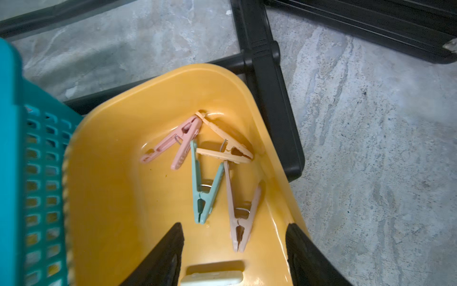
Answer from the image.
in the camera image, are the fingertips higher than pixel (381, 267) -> yes
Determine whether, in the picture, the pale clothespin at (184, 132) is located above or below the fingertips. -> above
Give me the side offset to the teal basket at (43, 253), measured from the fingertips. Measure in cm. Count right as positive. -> -12.3
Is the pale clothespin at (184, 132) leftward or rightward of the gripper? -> left
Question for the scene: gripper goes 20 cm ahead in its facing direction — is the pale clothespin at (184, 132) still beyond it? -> no
